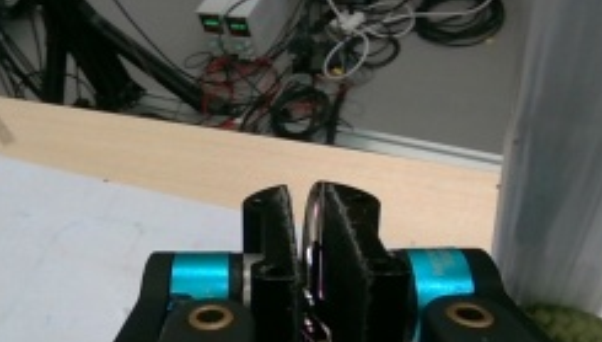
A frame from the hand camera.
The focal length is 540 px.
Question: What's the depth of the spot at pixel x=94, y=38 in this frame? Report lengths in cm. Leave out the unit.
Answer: 132.0

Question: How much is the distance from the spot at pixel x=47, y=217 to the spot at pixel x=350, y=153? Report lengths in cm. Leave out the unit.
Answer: 23.9

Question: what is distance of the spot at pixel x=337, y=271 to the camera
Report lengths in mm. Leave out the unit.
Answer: 94

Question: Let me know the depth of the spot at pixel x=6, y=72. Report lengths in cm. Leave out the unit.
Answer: 106.2

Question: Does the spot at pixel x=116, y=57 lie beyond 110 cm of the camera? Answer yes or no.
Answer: yes

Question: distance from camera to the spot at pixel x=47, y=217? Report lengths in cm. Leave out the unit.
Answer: 40.2

